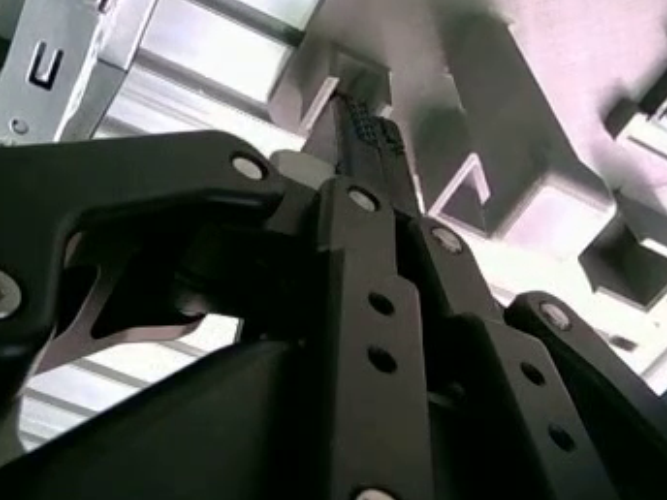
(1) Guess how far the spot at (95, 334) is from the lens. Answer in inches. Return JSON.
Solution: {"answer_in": 4}
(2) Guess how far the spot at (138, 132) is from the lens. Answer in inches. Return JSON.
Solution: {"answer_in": 15}
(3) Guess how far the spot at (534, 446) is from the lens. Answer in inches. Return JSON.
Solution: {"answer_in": 3}
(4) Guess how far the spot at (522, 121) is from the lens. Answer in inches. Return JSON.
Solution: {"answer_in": 10}
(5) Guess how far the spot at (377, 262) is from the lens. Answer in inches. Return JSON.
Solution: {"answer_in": 4}
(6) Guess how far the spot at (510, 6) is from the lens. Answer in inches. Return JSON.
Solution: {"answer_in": 13}
